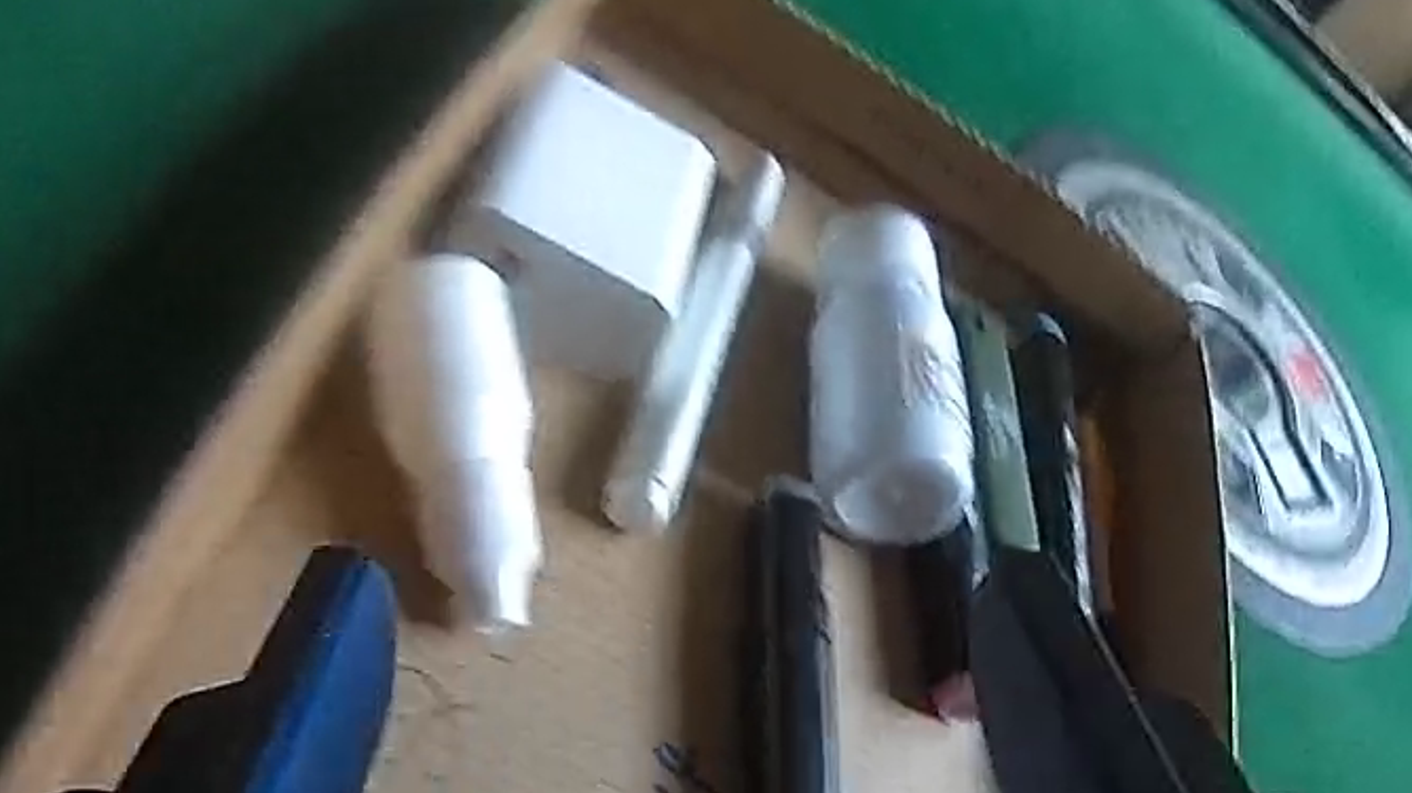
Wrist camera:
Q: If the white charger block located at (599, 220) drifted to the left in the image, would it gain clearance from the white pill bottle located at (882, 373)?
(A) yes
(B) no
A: A
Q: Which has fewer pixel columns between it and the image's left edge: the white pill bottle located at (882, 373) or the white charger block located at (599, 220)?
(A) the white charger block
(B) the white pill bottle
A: A
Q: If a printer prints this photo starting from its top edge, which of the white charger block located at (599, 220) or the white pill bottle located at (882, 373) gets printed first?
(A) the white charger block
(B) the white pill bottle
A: A
